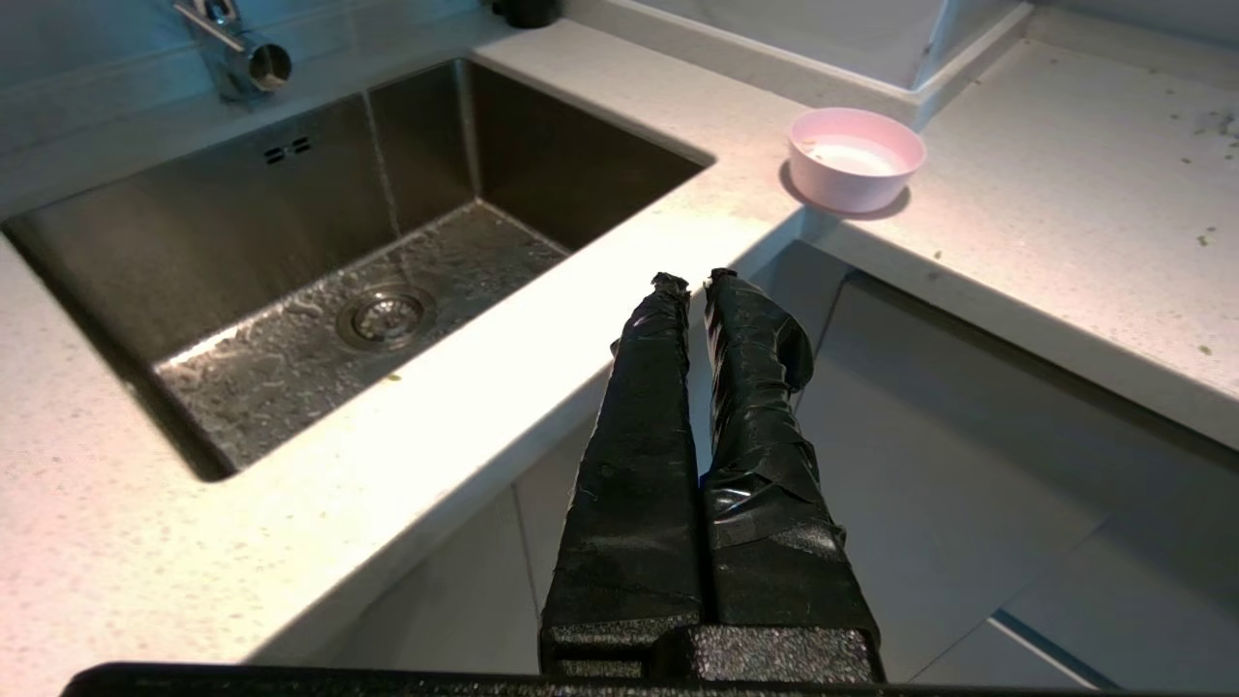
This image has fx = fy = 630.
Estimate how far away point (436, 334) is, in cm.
73.8
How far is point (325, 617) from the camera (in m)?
0.316
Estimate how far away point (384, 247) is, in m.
0.823
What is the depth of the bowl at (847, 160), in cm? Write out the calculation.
Real size ~ 11.8 cm
Edge pixels: (789, 160), (923, 160)
Apparent size = 923 - 789 = 134 px
Distance from the camera = focal length * real size / apparent size = 630 * 11.8 / 134 = 55.5 cm
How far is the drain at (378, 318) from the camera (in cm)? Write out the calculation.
Real size ~ 11.0 cm
Edge pixels: (337, 318), (432, 318)
Apparent size = 432 - 337 = 95 px
Distance from the camera = focal length * real size / apparent size = 630 * 11.0 / 95 = 72.9 cm
